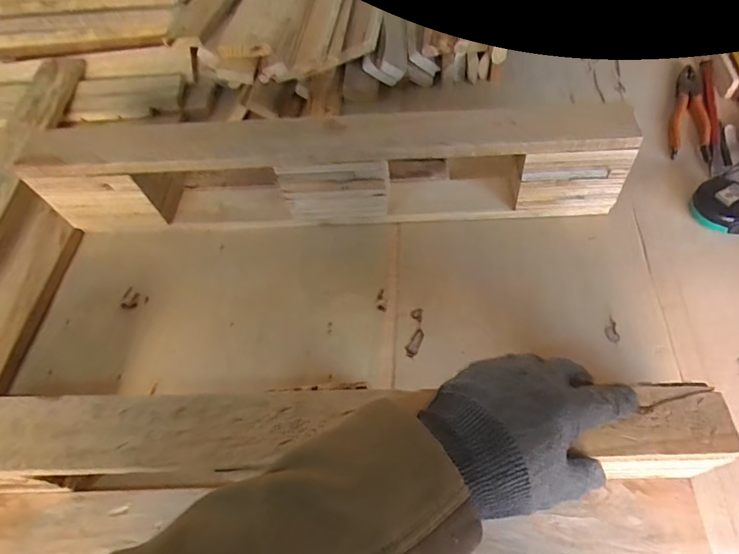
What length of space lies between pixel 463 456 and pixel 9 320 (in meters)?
0.52

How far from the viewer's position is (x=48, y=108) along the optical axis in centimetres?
73.4

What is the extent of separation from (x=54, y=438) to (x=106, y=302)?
227 millimetres

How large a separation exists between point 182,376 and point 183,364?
1.4 cm

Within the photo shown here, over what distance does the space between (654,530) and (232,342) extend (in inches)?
16.88

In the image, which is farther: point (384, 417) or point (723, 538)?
point (723, 538)

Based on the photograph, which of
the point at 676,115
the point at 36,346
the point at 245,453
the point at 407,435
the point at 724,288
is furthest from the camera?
the point at 676,115

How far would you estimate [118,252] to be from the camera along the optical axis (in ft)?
1.94

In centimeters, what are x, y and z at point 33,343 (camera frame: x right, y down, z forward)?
(-35.7, 7.2, 53.3)

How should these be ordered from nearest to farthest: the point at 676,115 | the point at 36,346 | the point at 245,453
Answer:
the point at 245,453, the point at 36,346, the point at 676,115

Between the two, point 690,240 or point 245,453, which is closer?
point 245,453

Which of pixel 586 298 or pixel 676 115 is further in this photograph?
pixel 676 115

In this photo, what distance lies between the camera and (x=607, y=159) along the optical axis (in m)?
0.46

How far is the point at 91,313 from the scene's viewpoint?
0.56 meters

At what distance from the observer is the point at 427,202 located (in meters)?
0.57

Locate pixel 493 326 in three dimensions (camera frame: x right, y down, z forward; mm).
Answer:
(134, 53, 476)

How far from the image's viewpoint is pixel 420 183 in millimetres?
579

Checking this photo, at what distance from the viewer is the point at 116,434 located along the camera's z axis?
0.35 metres

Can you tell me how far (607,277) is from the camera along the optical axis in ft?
1.59

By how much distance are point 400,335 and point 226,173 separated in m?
0.32

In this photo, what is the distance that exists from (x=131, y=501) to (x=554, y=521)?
35.7 cm

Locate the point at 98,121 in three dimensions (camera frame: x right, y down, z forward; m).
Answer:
(-0.401, -0.232, 0.732)

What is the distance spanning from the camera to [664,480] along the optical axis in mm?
364
